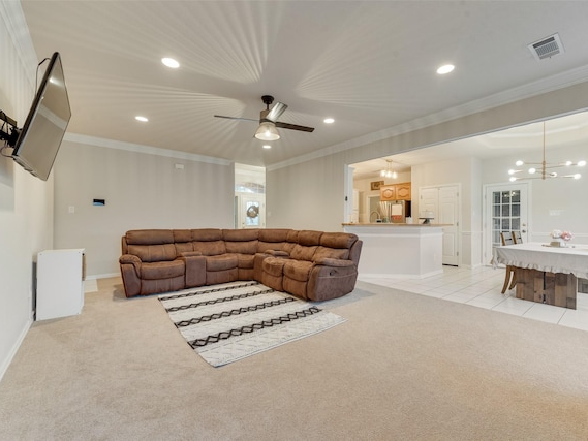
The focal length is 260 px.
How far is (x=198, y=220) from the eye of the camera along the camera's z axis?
635 cm

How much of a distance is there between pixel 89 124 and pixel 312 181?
4187mm

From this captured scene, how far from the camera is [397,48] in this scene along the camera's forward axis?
2363 mm

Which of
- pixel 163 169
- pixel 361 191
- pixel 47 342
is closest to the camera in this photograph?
pixel 47 342

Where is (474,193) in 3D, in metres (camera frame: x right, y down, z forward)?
(4.42, -0.65, 6.29)

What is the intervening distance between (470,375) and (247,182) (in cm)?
851

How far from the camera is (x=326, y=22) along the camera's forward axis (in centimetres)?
208

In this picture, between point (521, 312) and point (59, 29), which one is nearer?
point (59, 29)

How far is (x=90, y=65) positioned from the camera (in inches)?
107

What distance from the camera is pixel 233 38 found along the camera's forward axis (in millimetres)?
2297

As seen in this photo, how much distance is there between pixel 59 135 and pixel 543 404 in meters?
4.03

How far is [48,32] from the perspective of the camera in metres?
2.28

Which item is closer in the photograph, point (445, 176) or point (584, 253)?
point (584, 253)

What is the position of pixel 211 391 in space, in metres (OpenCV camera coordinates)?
(-0.53, 1.12, 1.73)

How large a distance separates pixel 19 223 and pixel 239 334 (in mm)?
2219

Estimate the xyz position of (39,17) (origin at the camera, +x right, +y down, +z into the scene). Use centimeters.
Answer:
(-198, -159, 212)

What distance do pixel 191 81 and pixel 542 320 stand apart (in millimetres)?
4756

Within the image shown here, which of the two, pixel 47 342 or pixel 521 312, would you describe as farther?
pixel 521 312

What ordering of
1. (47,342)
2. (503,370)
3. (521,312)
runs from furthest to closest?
(521,312) → (47,342) → (503,370)

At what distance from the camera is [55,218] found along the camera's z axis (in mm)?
4750

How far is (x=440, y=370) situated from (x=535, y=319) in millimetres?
1887

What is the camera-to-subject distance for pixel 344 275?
12.1 feet

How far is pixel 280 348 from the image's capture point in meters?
2.28
